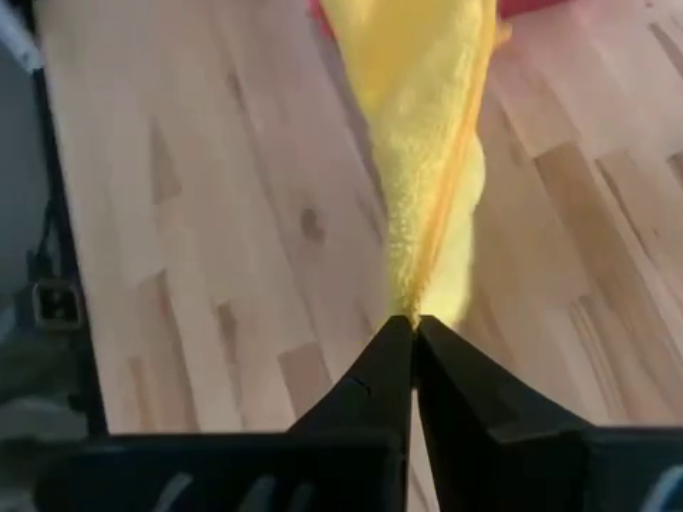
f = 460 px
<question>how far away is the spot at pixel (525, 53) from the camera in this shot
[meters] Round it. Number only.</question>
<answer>0.39</answer>
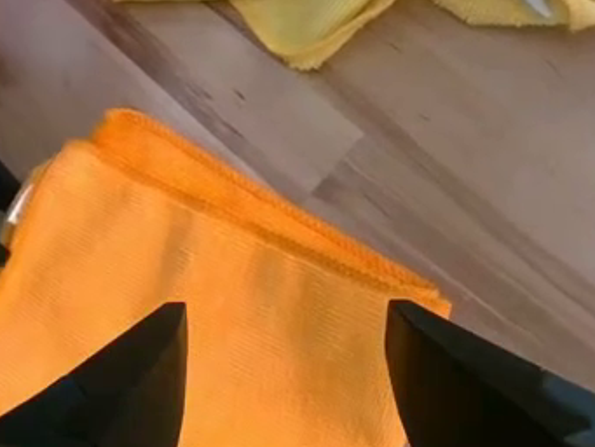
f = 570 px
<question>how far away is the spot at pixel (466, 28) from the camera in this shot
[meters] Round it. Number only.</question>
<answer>0.24</answer>
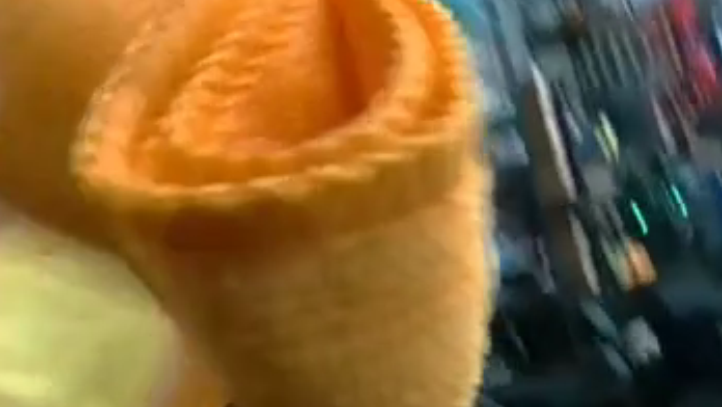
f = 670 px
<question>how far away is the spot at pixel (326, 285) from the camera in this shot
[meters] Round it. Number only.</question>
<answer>0.06</answer>
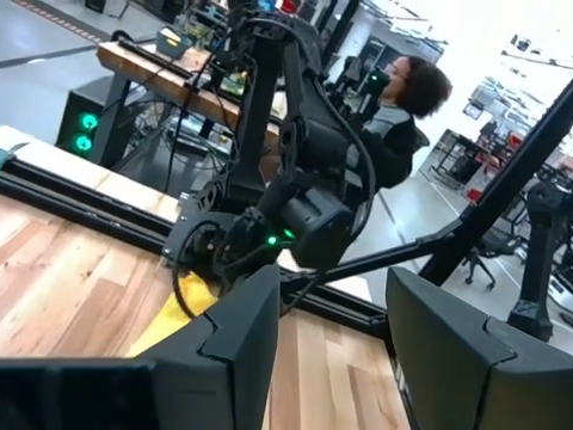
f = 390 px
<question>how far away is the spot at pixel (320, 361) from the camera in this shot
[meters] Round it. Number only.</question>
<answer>0.59</answer>
